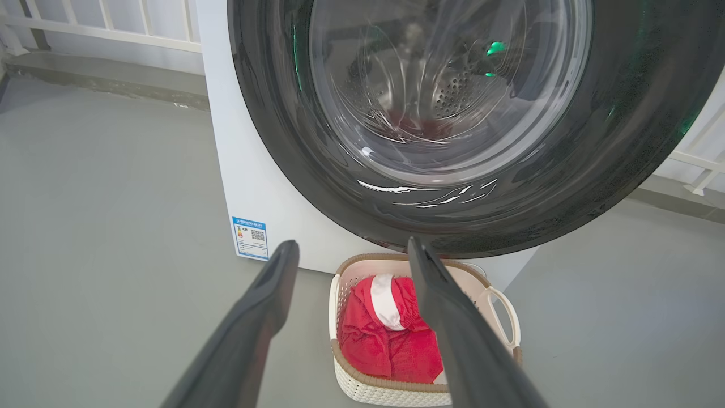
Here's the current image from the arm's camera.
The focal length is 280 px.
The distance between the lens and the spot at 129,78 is 102.1cm.
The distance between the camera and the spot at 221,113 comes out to 37.9cm.
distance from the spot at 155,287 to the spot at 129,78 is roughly 94.6cm
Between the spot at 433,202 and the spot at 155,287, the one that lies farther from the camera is the spot at 155,287.
